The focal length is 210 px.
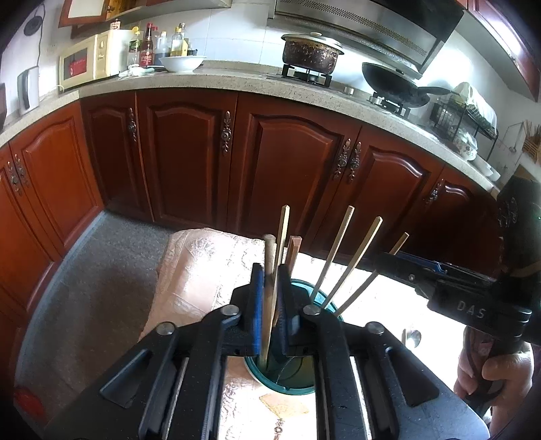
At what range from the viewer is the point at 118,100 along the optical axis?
0.555m

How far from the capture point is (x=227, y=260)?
33.3 centimetres

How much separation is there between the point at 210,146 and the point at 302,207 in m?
0.419

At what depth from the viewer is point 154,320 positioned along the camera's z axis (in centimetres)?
26.9

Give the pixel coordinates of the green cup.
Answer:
(290, 382)

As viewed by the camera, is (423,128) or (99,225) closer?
(423,128)

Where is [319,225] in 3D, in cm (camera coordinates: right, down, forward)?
(21.6, 1.8, 86.0)

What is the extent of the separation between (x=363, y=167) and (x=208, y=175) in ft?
1.871

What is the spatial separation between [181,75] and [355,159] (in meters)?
0.636

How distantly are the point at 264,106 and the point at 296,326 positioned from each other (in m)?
0.632

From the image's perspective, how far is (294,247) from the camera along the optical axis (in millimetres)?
183

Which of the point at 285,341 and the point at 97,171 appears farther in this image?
the point at 97,171

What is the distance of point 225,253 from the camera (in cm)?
33.9

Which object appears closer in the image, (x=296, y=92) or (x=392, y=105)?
(x=296, y=92)

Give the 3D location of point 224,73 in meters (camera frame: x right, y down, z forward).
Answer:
(-0.149, -0.510, 0.576)

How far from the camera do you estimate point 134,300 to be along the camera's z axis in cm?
73.7

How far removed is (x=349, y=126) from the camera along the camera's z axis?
1.875 ft

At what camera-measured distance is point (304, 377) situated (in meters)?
0.178
